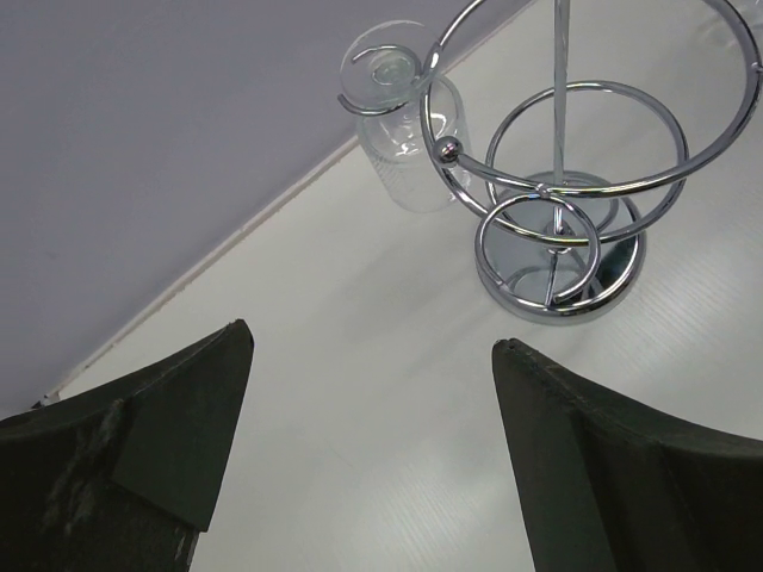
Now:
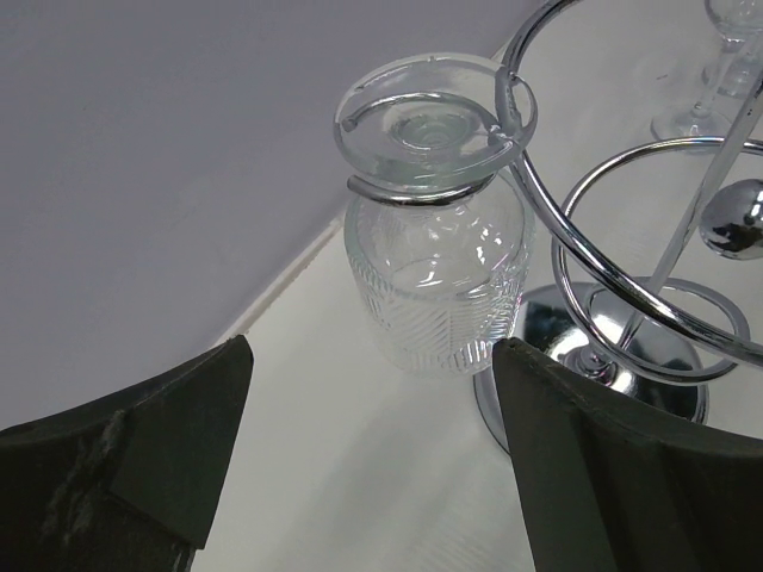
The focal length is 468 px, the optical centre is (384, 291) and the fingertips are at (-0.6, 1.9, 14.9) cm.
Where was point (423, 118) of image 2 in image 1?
[386, 64]
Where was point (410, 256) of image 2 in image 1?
[396, 142]
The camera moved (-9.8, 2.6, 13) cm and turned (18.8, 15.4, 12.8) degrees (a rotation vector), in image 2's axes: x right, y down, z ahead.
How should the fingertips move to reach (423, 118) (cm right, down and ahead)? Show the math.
In image 1: (386, 64)
Lens distortion: small
Corrected for the turn = (386, 64) rotated by (-18.8, -15.4, -12.8) degrees = (231, 245)
Parallax in x = 231 − 423 = -192 px
Pixels from centre = 231 − 384 = -153 px
Depth = (focal length × move right − pixels from centre × move ahead) / parallax = (468 × (-9.8) − (-153) × 13) / (-192) = (-4586.4 − (-1989)) / (-192) = -2597.4 / (-192) = 13.5 cm
Right of the camera = (x − centre x) × depth / focal length = (423 − 384) × 13.5 / 468 = 1.1 cm
Down from the camera = (y − centre y) × depth / focal length = (118 − 291) × 13.5 / 468 = -5.0 cm
Offset = (right, down, depth) − fingertips = (1.1, -5.0, 13.5) − (-0.6, 1.9, 14.9) = (1.7, -6.9, -1.4) cm
Between the fingers? no
